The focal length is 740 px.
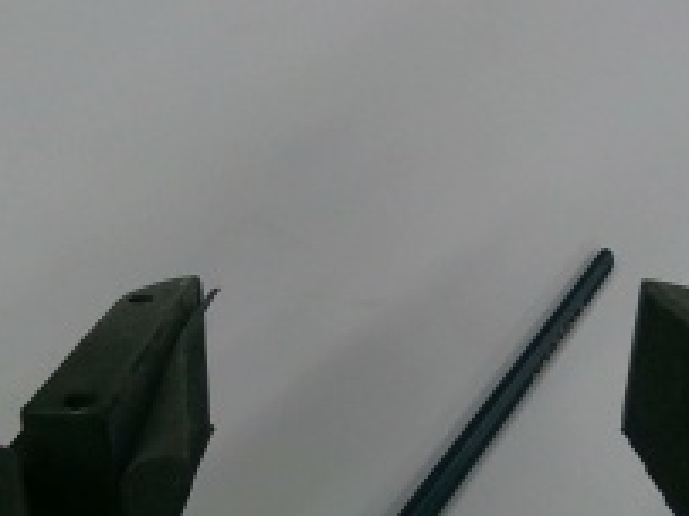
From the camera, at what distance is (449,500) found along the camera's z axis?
0.577 ft

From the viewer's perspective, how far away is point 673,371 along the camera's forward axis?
9.0 cm

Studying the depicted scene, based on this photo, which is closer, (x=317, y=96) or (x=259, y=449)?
(x=259, y=449)

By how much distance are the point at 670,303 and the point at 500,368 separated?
94mm

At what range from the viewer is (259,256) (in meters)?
0.196

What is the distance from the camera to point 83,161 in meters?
0.208

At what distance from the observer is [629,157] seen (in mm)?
194

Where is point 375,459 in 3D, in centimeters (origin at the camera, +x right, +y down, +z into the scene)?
(0.8, 5.0, 18.0)

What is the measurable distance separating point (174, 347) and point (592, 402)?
12.4 cm

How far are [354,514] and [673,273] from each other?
0.100 m

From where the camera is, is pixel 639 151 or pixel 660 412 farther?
pixel 639 151

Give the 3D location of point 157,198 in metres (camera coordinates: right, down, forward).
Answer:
(-0.051, -0.016, 0.203)

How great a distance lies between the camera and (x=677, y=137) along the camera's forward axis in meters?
0.194

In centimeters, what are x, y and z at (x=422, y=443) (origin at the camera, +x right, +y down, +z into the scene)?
(1.9, 4.6, 18.0)

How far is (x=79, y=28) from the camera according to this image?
0.219 metres

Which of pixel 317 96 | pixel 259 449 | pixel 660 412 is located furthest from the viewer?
pixel 317 96

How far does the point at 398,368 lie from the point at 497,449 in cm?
3.1

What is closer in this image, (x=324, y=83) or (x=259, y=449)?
(x=259, y=449)

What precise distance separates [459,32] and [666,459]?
14.7 centimetres

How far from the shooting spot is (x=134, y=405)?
7.6 centimetres

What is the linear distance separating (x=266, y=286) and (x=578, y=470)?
90 mm

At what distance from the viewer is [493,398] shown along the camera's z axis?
0.180 meters

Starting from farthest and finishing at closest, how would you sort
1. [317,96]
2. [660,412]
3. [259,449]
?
[317,96]
[259,449]
[660,412]
